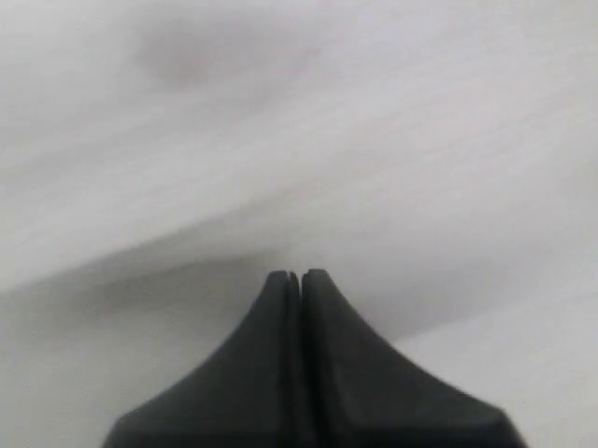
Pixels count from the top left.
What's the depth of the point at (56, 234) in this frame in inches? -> 5.4 inches.
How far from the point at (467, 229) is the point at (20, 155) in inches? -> 5.4 inches.
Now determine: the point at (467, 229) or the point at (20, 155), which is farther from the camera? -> The point at (467, 229).
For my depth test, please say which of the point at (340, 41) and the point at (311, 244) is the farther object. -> The point at (311, 244).
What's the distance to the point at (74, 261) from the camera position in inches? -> 5.6 inches.
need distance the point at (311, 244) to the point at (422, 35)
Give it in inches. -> 2.7 inches.
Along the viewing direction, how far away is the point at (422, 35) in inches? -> 5.1 inches.
